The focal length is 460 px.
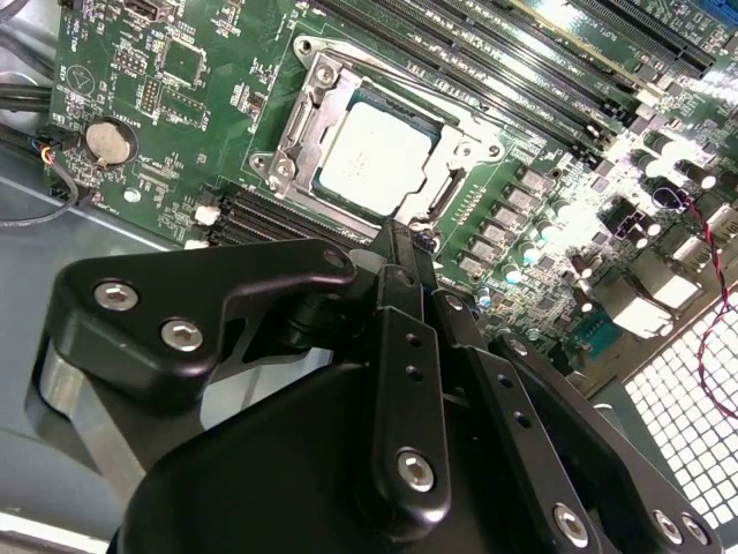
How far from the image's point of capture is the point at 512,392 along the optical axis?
9.2 cm

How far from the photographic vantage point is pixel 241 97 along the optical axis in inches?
7.93

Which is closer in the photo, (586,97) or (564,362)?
(586,97)

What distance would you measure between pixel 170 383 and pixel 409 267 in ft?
0.273

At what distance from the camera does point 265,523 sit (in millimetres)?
55

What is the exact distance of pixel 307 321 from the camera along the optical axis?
10.7cm

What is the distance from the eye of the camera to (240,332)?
0.093 metres

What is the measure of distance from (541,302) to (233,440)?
220mm

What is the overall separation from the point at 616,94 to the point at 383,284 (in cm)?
14.8

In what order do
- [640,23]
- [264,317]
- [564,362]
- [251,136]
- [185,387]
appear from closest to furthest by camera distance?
[185,387]
[264,317]
[640,23]
[251,136]
[564,362]

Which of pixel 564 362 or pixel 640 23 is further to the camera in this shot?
pixel 564 362

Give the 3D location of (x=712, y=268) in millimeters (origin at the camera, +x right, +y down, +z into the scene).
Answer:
(161, -3, 211)

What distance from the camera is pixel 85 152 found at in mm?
219

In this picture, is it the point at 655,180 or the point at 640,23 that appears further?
the point at 655,180

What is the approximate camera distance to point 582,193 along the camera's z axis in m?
0.217

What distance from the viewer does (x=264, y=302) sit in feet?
0.309

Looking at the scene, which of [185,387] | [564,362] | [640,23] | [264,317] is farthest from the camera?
[564,362]

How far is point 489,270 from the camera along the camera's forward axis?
24.2 cm

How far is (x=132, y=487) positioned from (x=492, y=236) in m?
0.193

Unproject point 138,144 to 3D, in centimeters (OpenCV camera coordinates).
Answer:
(-10.9, -6.2, 21.6)

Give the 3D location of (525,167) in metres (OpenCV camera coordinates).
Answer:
(0.073, -0.049, 0.209)

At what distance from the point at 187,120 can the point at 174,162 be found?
0.022m

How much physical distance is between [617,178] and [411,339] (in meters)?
0.170
